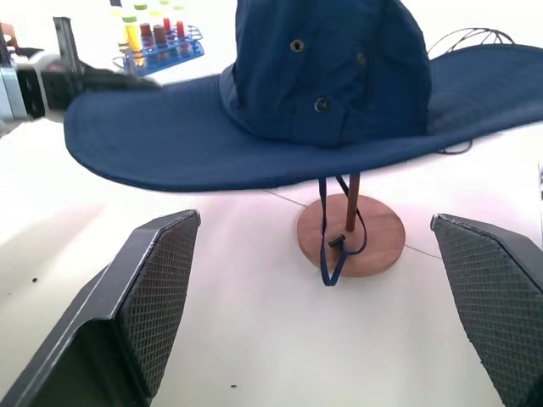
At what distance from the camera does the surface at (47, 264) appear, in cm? approx. 42.1 cm
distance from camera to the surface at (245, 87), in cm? approx. 23.9 cm
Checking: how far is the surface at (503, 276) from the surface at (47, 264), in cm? approx. 48.5 cm
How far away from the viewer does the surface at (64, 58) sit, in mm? approx. 321 mm
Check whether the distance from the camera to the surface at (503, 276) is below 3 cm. no
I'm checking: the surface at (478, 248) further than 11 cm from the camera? no
